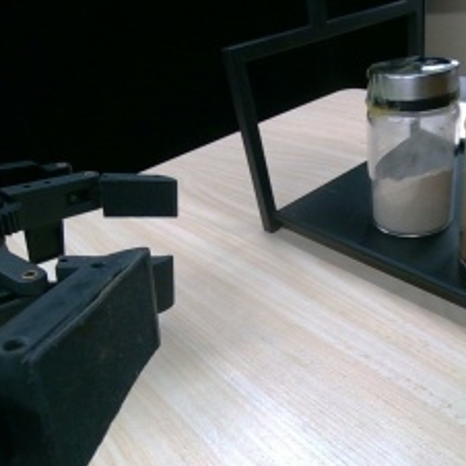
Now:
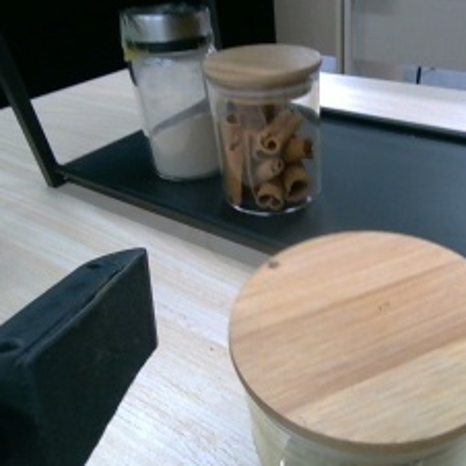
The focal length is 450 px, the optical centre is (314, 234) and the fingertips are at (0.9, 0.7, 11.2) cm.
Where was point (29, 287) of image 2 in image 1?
[277, 347]
